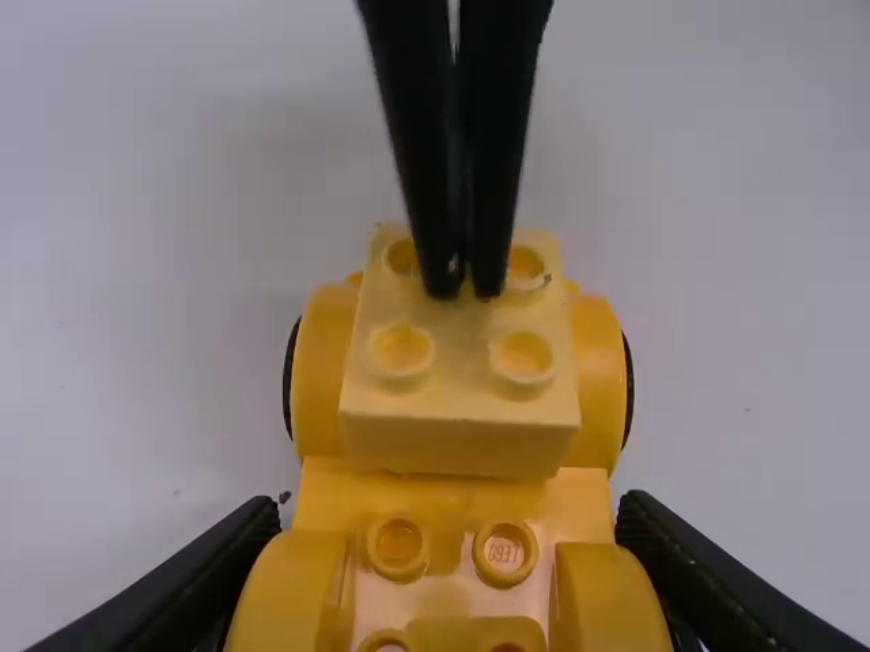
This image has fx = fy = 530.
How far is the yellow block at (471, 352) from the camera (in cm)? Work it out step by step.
Physical size ≈ 3.2 cm
Edge pixels: (348, 349), (571, 355)
Size in pixels = √((571 − 348)² + (355 − 349)²) = 223 px
Depth = focal length × physical size / size in pixels = 530 × 3.2 / 223 = 7.6 cm
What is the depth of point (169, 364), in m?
0.121
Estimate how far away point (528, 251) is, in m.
0.085
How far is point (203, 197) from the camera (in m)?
0.150
